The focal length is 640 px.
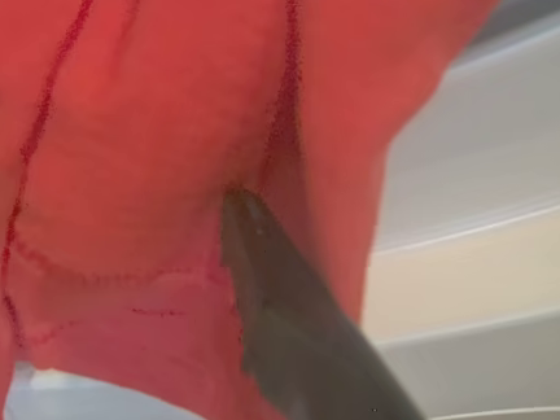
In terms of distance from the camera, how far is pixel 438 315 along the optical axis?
16.5 centimetres

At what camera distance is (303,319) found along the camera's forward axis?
83mm

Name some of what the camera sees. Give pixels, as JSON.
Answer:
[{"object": "red garment", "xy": [121, 11]}]

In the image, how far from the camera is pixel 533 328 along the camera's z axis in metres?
0.17

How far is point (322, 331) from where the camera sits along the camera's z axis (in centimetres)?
8.2

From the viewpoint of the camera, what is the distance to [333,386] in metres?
0.08

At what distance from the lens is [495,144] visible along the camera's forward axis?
0.12m

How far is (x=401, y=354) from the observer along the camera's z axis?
0.18m
